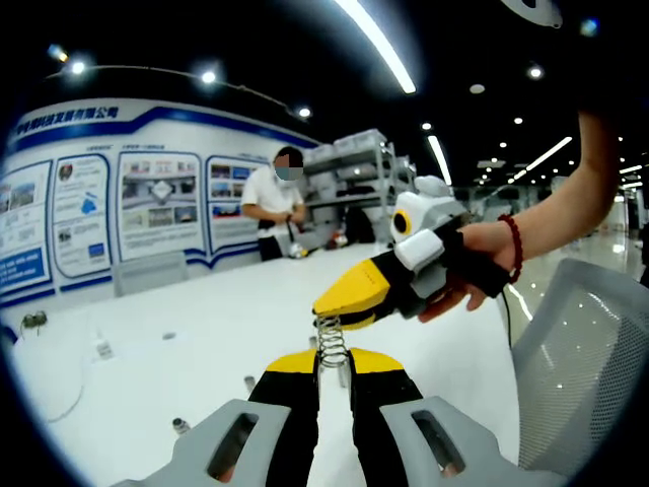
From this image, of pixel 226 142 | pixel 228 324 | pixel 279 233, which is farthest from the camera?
pixel 226 142

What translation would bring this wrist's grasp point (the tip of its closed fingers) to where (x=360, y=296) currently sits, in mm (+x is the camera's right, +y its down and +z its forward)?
(16, -29, 12)

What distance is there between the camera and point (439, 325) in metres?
0.355

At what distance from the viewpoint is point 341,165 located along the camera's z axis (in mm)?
2872

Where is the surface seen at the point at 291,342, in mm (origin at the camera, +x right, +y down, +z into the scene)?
(-67, 169, 360)

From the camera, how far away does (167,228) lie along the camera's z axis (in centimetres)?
166.3

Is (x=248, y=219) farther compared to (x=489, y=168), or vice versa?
(x=489, y=168)

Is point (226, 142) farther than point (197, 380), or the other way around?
point (226, 142)

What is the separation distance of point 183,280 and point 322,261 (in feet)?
2.518

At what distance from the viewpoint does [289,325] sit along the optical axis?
0.432 metres

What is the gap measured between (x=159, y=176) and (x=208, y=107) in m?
1.055

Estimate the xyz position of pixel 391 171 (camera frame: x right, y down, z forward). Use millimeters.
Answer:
(954, -1157, 3014)

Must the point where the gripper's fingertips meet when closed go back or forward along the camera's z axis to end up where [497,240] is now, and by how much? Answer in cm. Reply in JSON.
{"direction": "forward", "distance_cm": 4.8}

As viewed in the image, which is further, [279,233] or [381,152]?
[381,152]

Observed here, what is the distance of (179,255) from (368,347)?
102.1 centimetres

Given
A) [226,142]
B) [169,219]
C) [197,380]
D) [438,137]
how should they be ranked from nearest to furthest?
[197,380] < [169,219] < [226,142] < [438,137]

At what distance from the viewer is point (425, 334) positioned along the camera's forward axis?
0.335 metres

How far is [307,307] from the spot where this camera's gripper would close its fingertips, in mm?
424

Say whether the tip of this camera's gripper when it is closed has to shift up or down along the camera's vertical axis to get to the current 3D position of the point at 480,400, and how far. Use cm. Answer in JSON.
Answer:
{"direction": "down", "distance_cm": 11.4}

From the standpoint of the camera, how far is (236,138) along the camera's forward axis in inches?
89.01

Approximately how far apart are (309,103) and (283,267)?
9.847 feet

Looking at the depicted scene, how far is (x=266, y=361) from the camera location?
0.979ft

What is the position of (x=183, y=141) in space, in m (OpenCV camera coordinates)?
(-1.546, -1.137, 1.693)

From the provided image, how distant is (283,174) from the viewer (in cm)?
152.5

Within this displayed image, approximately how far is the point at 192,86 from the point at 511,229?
2992 millimetres

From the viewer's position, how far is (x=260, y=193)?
1504mm

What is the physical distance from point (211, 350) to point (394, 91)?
11.758ft
